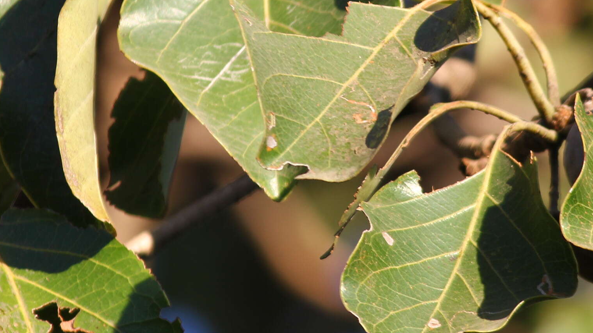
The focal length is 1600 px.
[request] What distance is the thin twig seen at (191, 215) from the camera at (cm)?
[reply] 38.6
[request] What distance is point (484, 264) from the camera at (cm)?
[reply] 33.8
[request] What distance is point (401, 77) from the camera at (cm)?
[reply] 33.0
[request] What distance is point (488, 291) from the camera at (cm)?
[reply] 33.3
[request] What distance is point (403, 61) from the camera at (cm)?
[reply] 33.4
